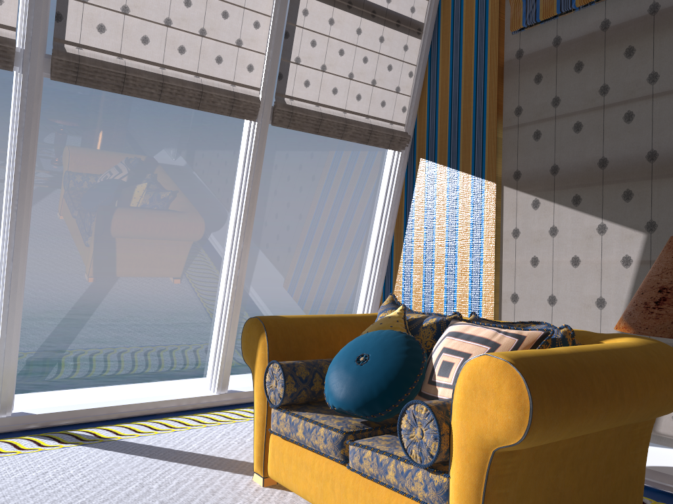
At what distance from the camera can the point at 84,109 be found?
79.8 ft

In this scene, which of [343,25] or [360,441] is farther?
[343,25]

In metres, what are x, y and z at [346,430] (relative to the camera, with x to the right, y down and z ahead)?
(-0.01, 0.70, 2.35)

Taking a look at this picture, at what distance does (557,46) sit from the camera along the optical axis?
13.3ft

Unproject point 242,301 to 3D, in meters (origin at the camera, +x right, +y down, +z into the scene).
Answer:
(-5.07, 2.07, 27.84)

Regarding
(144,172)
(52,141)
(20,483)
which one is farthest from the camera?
(144,172)

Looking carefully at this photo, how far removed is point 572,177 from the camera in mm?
3924

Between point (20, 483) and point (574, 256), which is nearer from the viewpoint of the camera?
point (20, 483)

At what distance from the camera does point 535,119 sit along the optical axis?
4171 millimetres

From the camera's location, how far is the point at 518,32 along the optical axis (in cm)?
427

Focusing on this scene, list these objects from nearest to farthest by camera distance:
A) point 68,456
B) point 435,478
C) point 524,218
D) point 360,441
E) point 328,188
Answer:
point 435,478 < point 360,441 < point 68,456 < point 524,218 < point 328,188

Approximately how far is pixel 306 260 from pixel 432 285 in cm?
2459

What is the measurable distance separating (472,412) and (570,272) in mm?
2450

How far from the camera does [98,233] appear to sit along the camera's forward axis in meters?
24.3

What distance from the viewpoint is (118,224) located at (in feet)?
81.4

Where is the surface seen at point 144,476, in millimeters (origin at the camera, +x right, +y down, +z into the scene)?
(-1029, 1097, 2931)

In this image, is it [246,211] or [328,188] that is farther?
[328,188]

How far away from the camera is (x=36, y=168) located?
23.0 m

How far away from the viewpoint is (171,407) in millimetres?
4305

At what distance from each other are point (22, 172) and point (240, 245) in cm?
153

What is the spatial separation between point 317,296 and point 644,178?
26.4 metres

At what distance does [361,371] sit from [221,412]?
89.8 inches

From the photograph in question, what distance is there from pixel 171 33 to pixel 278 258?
2504 centimetres
